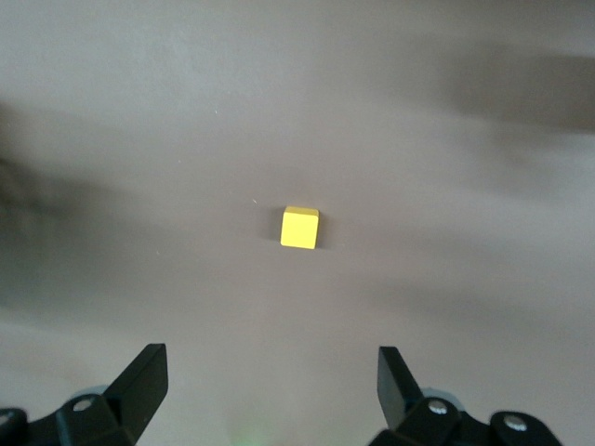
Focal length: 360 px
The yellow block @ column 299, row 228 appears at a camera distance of 51.1 centimeters.
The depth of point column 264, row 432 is 66.2 centimeters.
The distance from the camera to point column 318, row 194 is 54.8 centimeters.
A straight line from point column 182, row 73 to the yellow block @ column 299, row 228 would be 28.2 centimeters long.
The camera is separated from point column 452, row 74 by 49.2 centimeters.
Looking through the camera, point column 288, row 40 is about 49.9 centimeters away.
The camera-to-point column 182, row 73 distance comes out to 52.1 centimeters.
